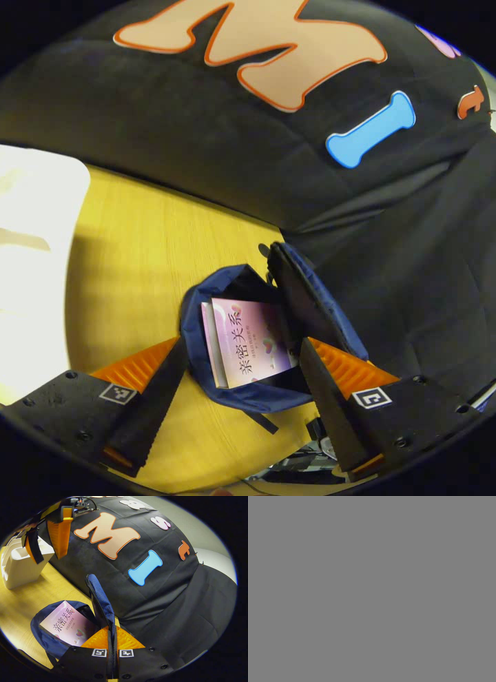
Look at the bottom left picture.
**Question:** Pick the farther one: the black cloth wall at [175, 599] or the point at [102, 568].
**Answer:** The black cloth wall at [175, 599] is the more distant one.

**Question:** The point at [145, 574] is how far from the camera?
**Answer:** Close to 59.7 centimeters.

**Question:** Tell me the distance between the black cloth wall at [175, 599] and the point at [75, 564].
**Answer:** Roughly 98.6 centimeters.

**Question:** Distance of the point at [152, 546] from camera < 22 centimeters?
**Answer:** No

